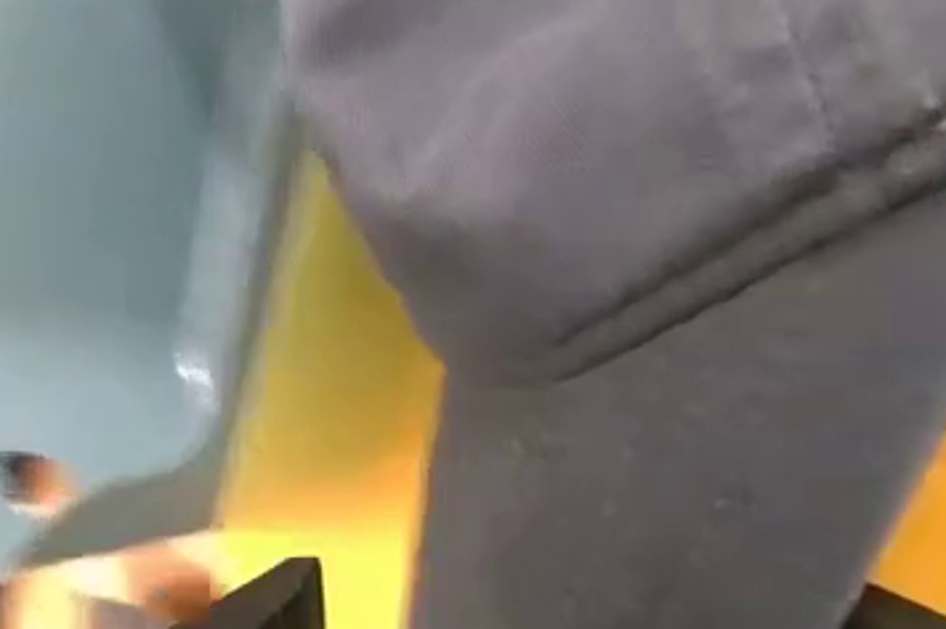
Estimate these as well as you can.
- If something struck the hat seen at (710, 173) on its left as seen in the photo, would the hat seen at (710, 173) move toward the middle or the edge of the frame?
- the edge
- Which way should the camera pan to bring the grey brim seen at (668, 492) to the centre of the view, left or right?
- right
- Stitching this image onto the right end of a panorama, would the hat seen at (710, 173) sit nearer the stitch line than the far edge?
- no
